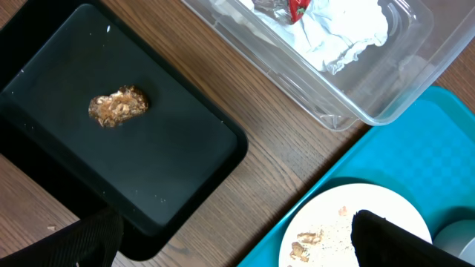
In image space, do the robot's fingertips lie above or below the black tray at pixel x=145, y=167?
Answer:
below
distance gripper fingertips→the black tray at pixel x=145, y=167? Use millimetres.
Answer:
about 228 mm
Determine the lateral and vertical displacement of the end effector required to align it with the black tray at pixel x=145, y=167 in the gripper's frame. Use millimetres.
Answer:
left by 112 mm, down by 93 mm
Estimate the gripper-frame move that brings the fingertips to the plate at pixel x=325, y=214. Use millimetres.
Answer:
right by 108 mm, down by 147 mm, forward by 152 mm
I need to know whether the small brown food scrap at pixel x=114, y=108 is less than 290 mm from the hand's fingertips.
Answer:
yes
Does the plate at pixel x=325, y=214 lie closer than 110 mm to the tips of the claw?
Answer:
no
